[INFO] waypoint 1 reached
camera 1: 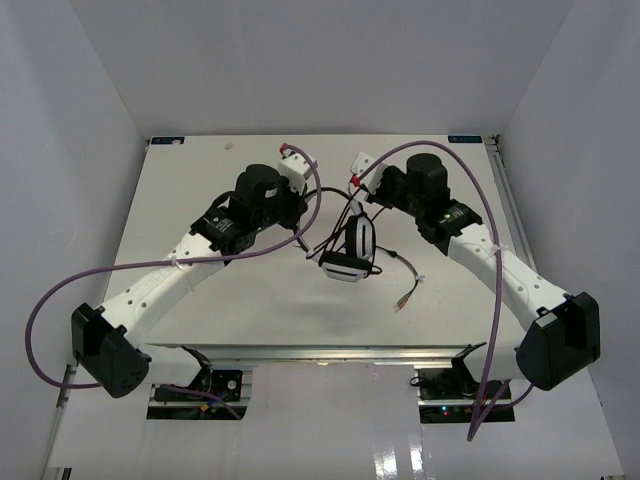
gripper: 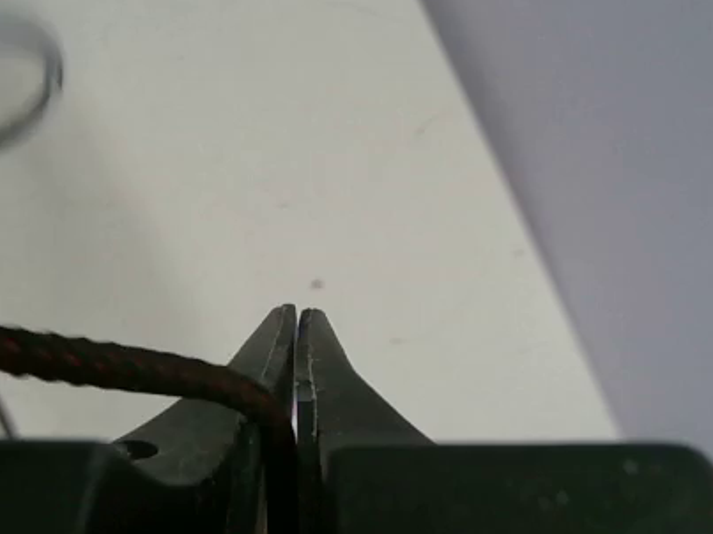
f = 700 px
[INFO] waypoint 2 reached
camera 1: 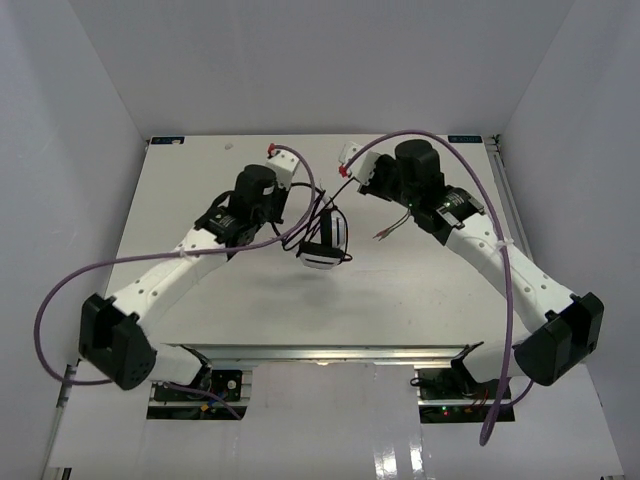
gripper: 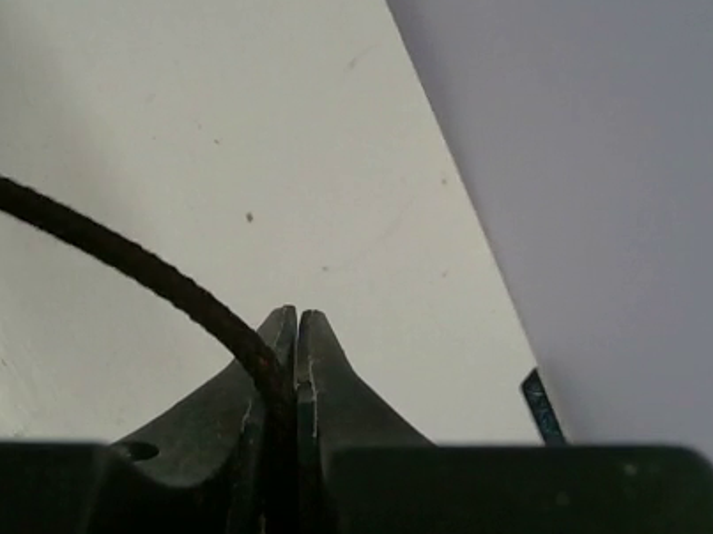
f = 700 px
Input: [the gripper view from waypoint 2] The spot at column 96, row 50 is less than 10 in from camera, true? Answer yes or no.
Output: No.
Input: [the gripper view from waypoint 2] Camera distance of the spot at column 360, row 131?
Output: 21.4 in.
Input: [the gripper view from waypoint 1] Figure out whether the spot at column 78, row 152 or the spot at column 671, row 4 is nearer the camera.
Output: The spot at column 78, row 152.
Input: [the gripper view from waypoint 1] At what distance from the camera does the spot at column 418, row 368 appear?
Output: 19.2 in.
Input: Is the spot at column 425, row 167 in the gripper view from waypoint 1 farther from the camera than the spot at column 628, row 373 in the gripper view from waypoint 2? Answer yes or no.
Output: No.
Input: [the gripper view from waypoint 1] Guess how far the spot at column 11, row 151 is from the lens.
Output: 13.7 in.
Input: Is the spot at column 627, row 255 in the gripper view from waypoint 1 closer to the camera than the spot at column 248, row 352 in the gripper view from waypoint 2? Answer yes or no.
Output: No.
